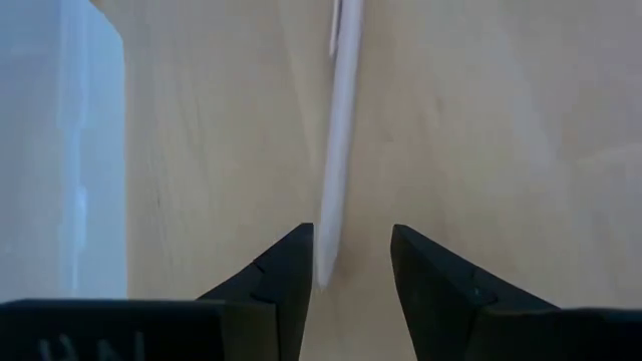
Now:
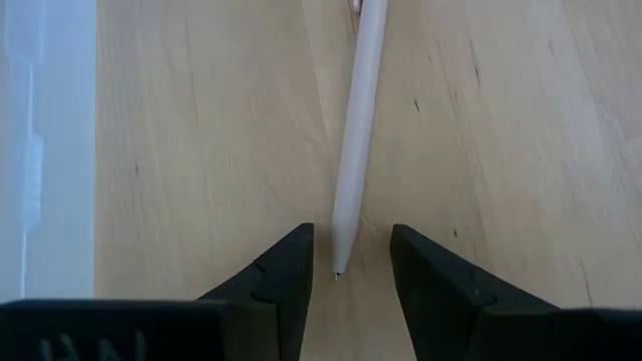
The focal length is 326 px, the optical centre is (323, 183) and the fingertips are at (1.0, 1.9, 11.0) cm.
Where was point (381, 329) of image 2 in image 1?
[372, 333]
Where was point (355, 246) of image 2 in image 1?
[339, 259]
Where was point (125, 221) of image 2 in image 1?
[150, 243]
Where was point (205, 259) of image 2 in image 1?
[214, 273]
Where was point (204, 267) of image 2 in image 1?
[213, 279]
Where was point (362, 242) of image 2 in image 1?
[344, 255]
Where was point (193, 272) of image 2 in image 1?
[204, 283]
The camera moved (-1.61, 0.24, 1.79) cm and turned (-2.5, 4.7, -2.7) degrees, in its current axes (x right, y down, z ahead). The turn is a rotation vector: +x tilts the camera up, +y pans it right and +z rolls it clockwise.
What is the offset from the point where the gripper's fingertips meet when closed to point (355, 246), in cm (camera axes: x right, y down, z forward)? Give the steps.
Same point in image 1: (339, 259)
Lens distortion: small
Corrected for the turn = (339, 259) rotated by (2.5, -4.7, 2.7) degrees = (309, 244)
Disparity in x = 309 - 355 = -46 px
Pixels from centre = 309 - 323 = -14 px
Depth = (focal length · move right - pixels from centre · move ahead) / disparity = (326 · (-1.61) - (-14) · 1.79) / (-46) = (-524.86 - (-25.06)) / (-46) = -499.8 / (-46) = 10.9 cm
Right of the camera = (x - centre x) · depth / focal length = (355 - 323) · 10.9 / 326 = 1.1 cm
Down from the camera = (y - centre y) · depth / focal length = (246 - 183) · 10.9 / 326 = 2.1 cm
Offset = (right, down, depth) - fingertips = (1.1, 2.1, 10.9) - (1.0, 1.9, 11.0) = (0.1, 0.2, -0.1) cm
Would the fingertips close on that exact spot? yes
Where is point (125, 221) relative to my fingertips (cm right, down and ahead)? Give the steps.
Same point in image 1: (150, 243)
Lens distortion: small, but the point shifts too little to triangulate reliably
Depth by eye ≈ 11.4 cm
Right of the camera = (x - centre x) · depth / focal length = (125 - 323) · 11.4 / 326 = -6.9 cm
Down from the camera = (y - centre y) · depth / focal length = (221 - 183) · 11.4 / 326 = 1.3 cm
Offset = (right, down, depth) - fingertips = (-6.9, 1.3, 11.4) - (1.0, 1.9, 11.0) = (-7.9, -0.6, 0.4) cm
Would the fingertips close on that exact spot? no
